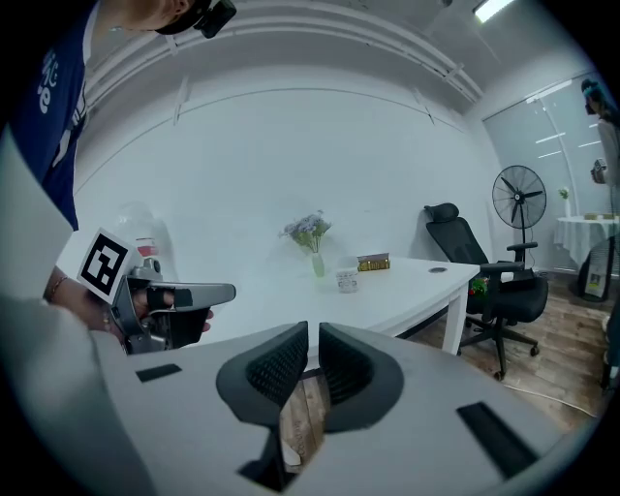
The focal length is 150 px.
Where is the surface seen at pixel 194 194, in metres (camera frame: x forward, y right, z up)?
(0.718, -0.727, 0.335)

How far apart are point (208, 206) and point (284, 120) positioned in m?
0.763

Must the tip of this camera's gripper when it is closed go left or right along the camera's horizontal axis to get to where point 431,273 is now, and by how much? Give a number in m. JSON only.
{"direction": "right", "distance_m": 0.428}

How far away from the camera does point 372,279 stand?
543 millimetres

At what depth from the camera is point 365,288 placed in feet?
1.565

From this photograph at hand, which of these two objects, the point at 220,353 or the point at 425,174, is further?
the point at 425,174

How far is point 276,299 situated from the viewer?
0.527m

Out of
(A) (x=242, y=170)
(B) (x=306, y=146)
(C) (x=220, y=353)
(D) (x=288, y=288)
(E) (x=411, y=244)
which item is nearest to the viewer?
(C) (x=220, y=353)

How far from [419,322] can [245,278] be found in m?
0.828

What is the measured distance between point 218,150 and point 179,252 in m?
0.682

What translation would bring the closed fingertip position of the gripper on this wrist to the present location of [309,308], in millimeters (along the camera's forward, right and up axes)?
(303, -5, -121)

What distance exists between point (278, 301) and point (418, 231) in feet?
3.776

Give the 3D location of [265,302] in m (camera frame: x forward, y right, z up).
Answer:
(0.512, -0.177, -0.200)

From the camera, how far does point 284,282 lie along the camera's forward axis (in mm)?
777

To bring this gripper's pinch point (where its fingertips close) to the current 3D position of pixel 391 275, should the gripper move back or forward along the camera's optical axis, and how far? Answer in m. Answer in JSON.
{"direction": "forward", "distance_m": 0.424}

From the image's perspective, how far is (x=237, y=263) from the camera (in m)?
0.786

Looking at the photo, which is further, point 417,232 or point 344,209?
point 417,232

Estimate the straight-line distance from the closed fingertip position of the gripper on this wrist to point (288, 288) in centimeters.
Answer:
57.5

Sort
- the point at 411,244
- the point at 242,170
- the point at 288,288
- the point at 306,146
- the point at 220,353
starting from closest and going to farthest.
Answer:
1. the point at 220,353
2. the point at 288,288
3. the point at 242,170
4. the point at 306,146
5. the point at 411,244

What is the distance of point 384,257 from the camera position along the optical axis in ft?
2.234

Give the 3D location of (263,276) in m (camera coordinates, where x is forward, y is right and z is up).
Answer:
(0.817, -0.287, -0.160)

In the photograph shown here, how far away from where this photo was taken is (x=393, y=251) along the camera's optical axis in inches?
38.73

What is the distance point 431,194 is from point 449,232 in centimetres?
41.1

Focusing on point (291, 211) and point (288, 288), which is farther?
point (291, 211)

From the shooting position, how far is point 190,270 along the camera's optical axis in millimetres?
727

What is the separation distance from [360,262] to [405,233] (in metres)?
0.588

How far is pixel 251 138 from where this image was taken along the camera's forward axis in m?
0.771
